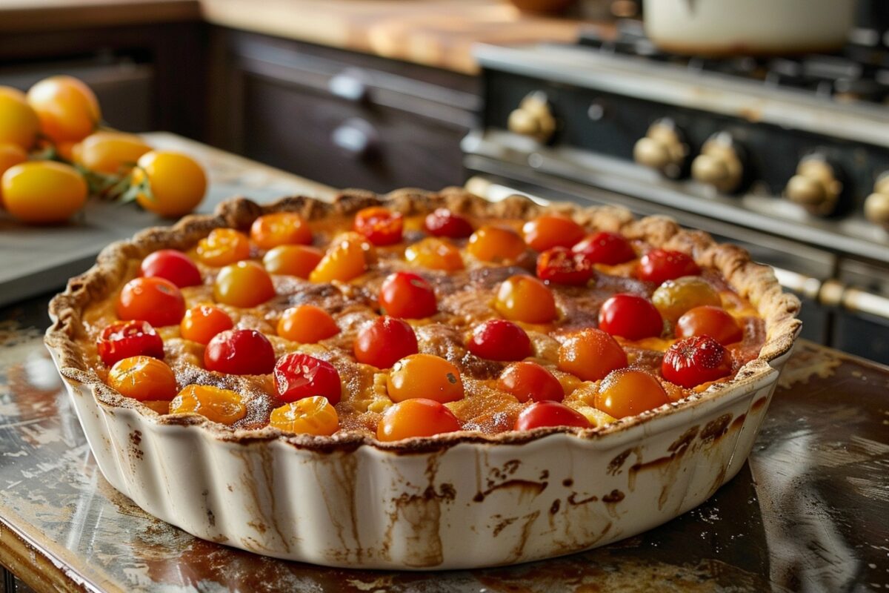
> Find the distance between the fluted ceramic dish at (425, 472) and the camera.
21.5 inches
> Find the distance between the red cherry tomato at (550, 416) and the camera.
22.5 inches
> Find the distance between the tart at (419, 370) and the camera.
24.3 inches
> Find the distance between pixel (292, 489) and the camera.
22.0 inches
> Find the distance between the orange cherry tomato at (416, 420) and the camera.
22.4 inches
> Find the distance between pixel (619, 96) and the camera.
43.2 inches
